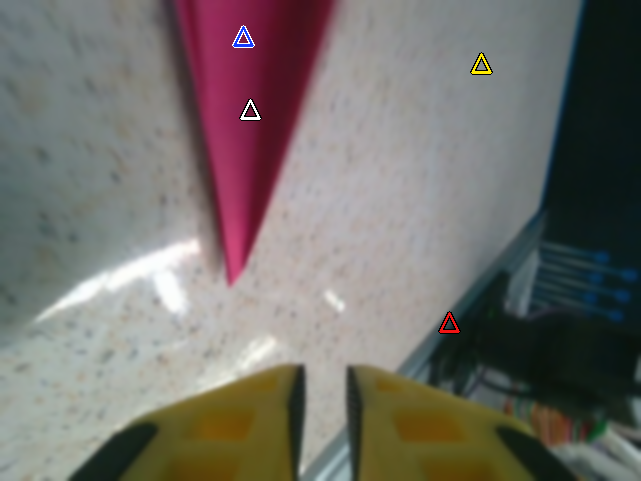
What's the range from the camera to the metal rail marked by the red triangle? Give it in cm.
37 centimeters

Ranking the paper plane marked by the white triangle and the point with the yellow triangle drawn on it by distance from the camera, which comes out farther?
the point with the yellow triangle drawn on it

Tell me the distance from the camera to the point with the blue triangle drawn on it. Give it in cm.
12 centimeters

